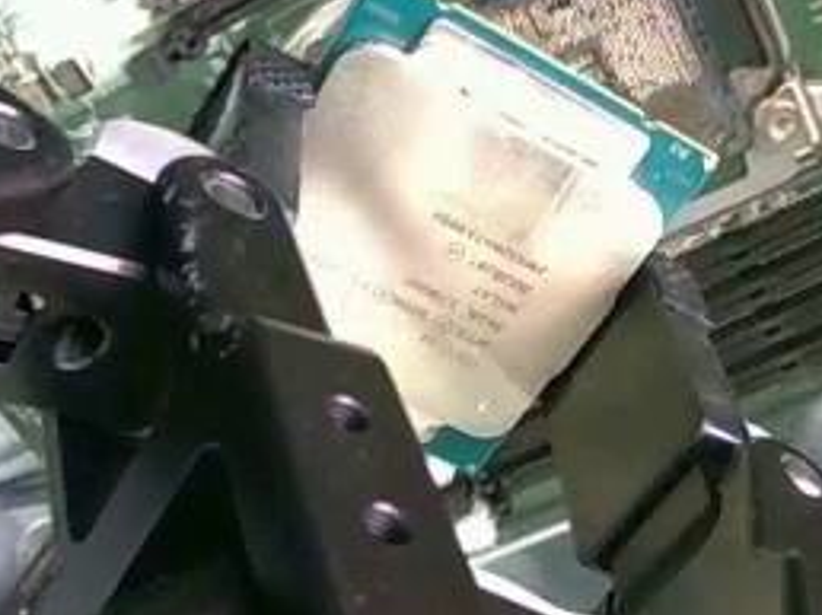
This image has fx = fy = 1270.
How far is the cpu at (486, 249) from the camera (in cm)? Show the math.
Real size ≈ 4.2 cm
Endpoints: (304, 140), (601, 319)
Apparent size = √((601 − 304)² + (319 − 140)²) = 347 px
Depth = focal length × real size / apparent size = 1270 × 4.2 / 347 = 15.4 cm
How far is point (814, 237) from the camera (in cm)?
26.1
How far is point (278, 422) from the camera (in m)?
0.08
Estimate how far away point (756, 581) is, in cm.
10.5
